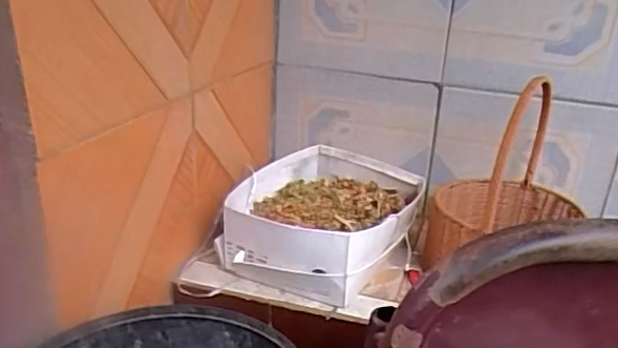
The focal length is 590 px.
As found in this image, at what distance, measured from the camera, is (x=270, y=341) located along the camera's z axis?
0.619 m

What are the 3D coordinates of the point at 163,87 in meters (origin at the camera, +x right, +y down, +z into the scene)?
(-0.178, -0.104, 0.746)

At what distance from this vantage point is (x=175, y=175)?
2.667 ft

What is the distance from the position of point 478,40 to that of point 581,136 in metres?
0.227

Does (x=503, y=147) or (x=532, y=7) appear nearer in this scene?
(x=503, y=147)

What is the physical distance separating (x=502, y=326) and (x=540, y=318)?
2.0cm

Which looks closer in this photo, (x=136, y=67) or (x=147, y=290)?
(x=136, y=67)

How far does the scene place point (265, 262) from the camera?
0.797m

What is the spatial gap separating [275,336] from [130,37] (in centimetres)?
36.5

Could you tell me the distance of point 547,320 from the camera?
0.284 metres

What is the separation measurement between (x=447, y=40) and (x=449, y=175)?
24.6 cm

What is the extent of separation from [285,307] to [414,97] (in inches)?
16.84

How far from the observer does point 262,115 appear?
104.7 centimetres

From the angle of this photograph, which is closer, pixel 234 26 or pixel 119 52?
pixel 119 52

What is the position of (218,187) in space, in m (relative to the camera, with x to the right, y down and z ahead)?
(-0.139, 0.023, 0.928)

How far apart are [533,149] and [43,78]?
0.736 meters

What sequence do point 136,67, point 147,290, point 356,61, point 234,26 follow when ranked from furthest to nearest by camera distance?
point 356,61, point 234,26, point 147,290, point 136,67

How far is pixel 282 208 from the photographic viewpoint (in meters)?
0.889

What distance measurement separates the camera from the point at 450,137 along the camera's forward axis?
1.034 m

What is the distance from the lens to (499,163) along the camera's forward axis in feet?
2.415

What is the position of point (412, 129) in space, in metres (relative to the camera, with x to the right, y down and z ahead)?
(0.180, -0.073, 1.028)

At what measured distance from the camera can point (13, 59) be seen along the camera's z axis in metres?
0.527

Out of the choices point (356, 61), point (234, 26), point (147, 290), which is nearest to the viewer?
point (147, 290)
